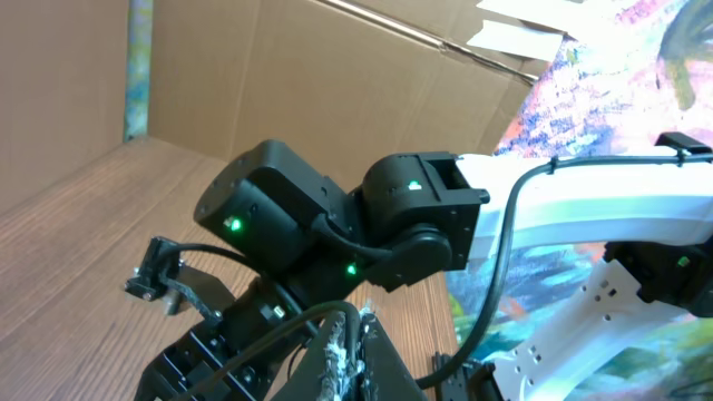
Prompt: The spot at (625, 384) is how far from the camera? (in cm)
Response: Around 129.7cm

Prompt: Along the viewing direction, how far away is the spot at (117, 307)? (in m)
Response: Around 0.516m

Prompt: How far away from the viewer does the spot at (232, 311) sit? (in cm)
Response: Around 25.3cm

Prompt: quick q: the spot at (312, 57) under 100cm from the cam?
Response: Yes

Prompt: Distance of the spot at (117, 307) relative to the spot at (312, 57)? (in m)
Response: Around 0.587m

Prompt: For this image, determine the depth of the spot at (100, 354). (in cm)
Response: Around 45.8cm

